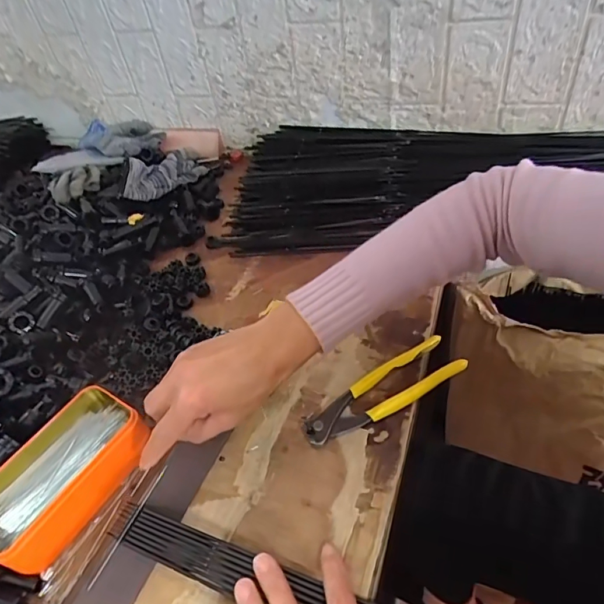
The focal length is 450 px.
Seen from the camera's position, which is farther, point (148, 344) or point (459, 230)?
point (148, 344)

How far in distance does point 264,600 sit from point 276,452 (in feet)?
0.397

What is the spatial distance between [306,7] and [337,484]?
0.560 metres

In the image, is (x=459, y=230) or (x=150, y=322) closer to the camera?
(x=459, y=230)

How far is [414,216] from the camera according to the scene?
0.383 m

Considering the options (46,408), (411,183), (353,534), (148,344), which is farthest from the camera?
(411,183)

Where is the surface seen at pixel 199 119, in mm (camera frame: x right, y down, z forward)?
(-172, -307, 756)

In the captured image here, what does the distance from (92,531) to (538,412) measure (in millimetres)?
600

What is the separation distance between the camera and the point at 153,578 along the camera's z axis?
348mm

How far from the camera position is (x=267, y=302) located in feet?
1.746

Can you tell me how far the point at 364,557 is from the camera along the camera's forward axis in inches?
13.41

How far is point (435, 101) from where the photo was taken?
1.986ft

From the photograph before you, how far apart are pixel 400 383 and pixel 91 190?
531 mm

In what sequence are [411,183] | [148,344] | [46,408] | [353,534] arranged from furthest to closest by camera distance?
1. [411,183]
2. [148,344]
3. [46,408]
4. [353,534]

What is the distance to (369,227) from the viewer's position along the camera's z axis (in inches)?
23.12

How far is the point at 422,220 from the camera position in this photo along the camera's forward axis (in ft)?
1.233

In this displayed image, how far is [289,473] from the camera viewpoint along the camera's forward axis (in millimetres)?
395

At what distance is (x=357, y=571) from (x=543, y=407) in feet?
1.482

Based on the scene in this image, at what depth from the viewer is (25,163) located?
857 mm

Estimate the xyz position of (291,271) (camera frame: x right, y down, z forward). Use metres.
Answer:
(-0.014, -0.038, 0.565)

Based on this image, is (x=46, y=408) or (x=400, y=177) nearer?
(x=46, y=408)

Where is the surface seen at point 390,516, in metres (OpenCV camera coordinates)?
(0.070, 0.171, 0.358)

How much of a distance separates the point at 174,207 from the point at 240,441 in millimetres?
388
